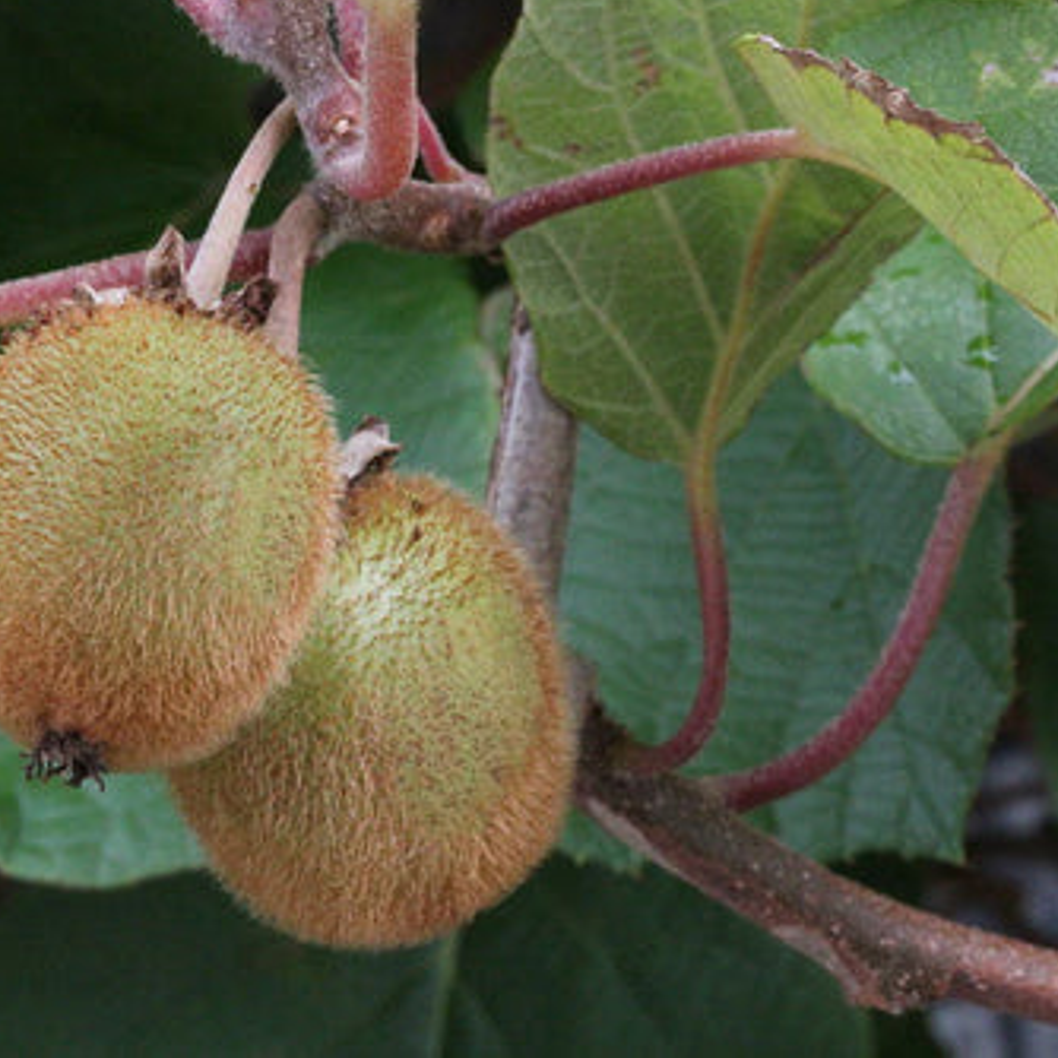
Please report the distance between the lens and the brown fuzzy kiwi located at [131, 533]. Answer: About 32.6 cm
